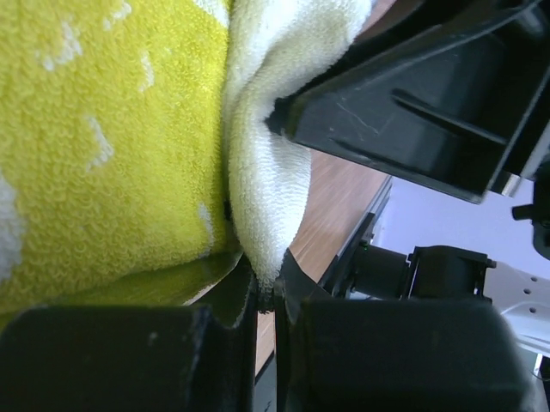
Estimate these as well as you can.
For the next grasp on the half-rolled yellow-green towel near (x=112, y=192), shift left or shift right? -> left
